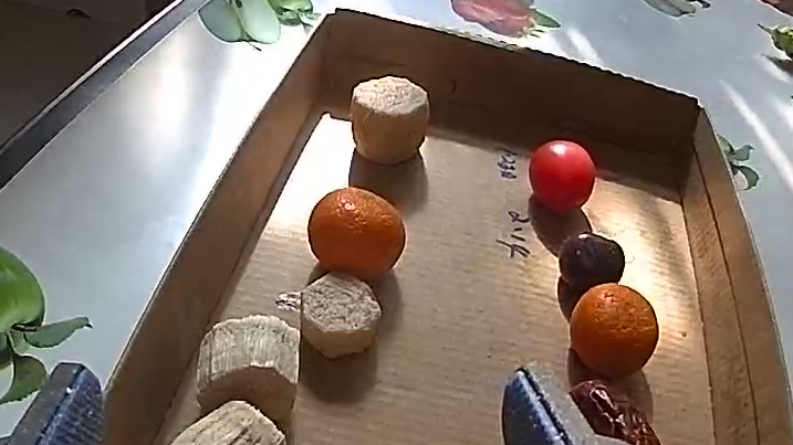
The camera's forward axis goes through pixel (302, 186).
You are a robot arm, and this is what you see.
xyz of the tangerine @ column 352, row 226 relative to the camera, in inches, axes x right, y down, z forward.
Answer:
0.6, 0.5, 9.1
